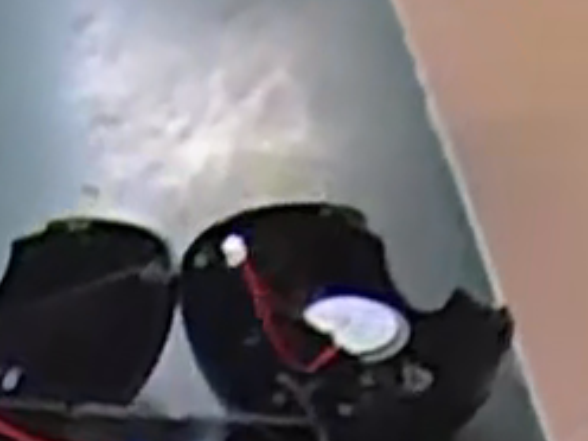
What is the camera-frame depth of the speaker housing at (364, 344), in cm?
67.8
